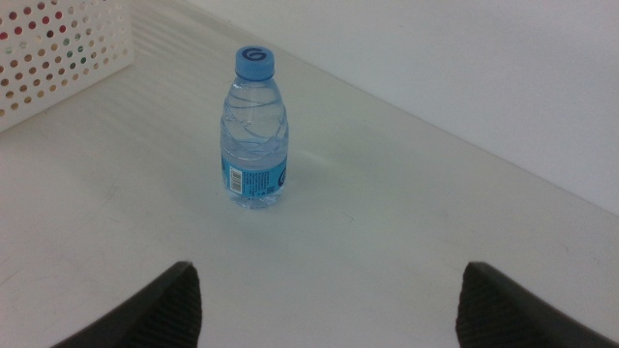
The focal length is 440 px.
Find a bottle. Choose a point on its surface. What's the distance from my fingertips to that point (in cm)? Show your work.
Where the fingertips would meet: at (333, 289), depth: about 11.9 cm
Bottle: at (256, 130), depth: about 38.1 cm
Forward = object depth - fingertip depth = 38.1 - 11.9 = 26.2 cm
Right of the fingertips: about -5.2 cm
Down from the fingertips: about -6.8 cm
Straight-line distance = sqrt(forward^2 + right^2 + down^2) = sqrt(26.2^2 + (-5.2)^2 + (-6.8)^2) = 27.6 cm
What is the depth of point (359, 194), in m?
0.49
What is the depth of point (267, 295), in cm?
39.1
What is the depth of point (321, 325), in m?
0.38
